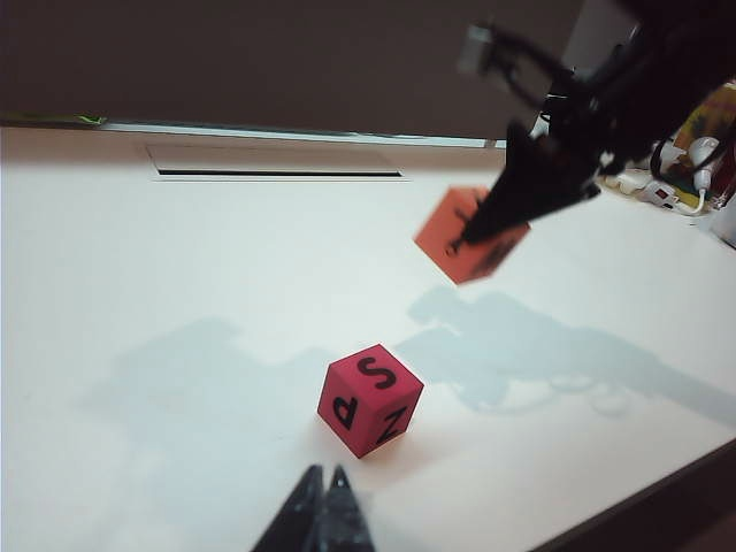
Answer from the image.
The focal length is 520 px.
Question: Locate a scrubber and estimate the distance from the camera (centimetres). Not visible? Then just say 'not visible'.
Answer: not visible

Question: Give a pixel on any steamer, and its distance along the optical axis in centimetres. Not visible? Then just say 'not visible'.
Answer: not visible

